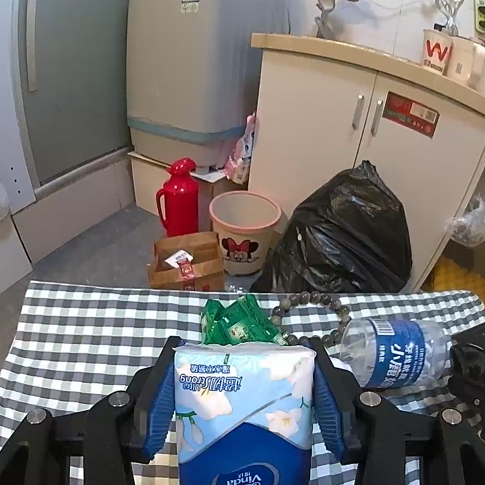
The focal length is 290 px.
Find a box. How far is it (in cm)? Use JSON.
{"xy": [203, 276], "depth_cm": 70.3}
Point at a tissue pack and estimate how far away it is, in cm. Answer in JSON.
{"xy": [242, 399], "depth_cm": 9.2}
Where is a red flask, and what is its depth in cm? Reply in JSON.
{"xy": [179, 190], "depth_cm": 88.5}
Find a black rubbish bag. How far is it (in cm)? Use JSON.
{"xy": [344, 239], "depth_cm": 73.8}
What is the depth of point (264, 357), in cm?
9.7
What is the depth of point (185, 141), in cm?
91.6
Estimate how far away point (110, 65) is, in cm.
82.8
